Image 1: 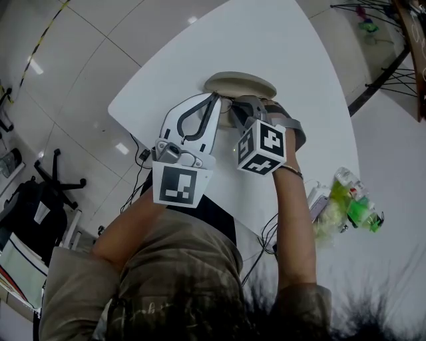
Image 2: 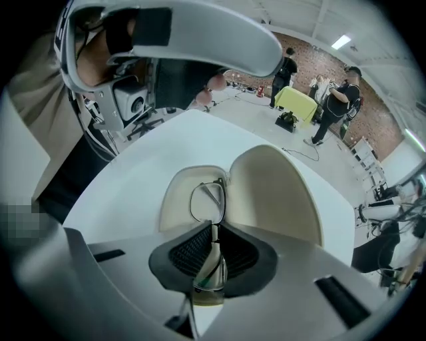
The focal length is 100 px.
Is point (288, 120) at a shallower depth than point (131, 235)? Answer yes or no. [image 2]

no

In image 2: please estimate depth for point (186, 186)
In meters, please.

0.15

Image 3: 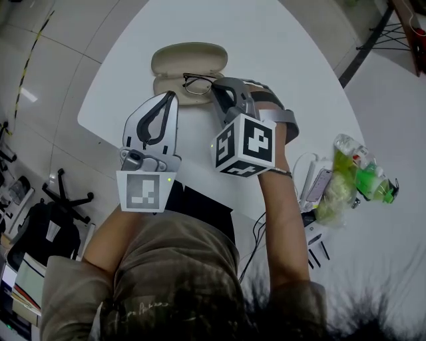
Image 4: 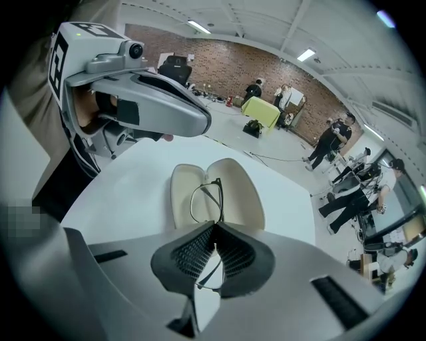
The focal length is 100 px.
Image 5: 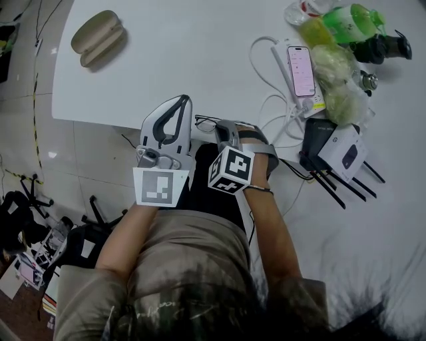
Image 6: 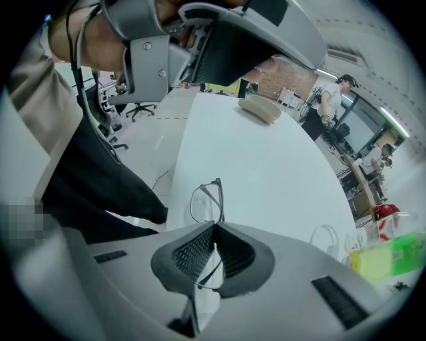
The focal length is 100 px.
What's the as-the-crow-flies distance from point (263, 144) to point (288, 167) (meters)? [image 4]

0.75

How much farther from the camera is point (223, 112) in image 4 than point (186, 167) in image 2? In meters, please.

2.60

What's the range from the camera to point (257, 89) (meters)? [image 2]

3.03

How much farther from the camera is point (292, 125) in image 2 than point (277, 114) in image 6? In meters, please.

1.46

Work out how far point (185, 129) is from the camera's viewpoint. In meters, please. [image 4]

0.08

